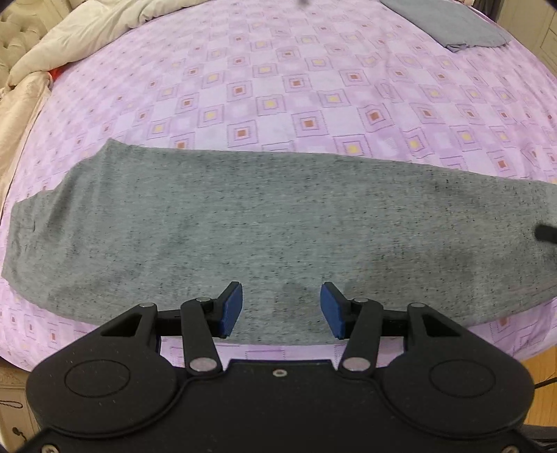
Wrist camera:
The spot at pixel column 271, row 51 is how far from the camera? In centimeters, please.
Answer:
29.6 centimeters
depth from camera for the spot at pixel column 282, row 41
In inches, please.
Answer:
11.9 inches
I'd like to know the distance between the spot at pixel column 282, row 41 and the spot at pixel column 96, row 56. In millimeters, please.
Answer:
486 millimeters
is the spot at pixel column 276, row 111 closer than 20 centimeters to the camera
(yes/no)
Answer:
No
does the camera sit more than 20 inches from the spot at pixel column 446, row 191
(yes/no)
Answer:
No
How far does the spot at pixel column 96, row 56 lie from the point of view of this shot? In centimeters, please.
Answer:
40.9 centimeters
